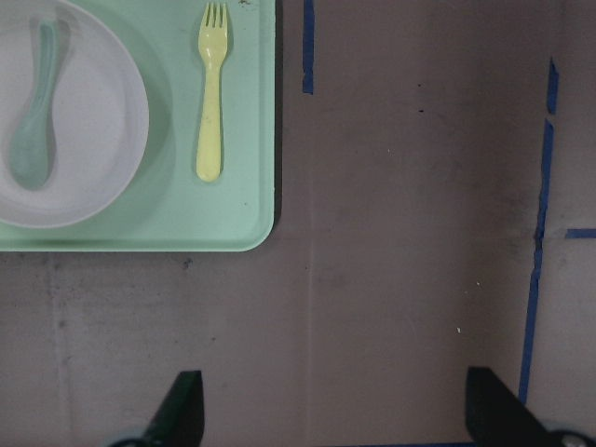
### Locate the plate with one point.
(94, 158)

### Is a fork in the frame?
Yes.

